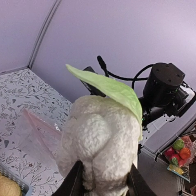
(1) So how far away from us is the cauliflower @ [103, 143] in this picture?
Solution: approximately 85 mm
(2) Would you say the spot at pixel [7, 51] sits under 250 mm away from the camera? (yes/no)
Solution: no
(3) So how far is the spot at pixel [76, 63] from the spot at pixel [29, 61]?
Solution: approximately 356 mm
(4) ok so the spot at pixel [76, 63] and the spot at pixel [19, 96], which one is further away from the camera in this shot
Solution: the spot at pixel [76, 63]
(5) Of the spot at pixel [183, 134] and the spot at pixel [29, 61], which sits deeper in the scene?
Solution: the spot at pixel [29, 61]
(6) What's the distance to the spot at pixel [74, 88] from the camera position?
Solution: approximately 824 mm
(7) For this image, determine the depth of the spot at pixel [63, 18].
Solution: approximately 713 mm
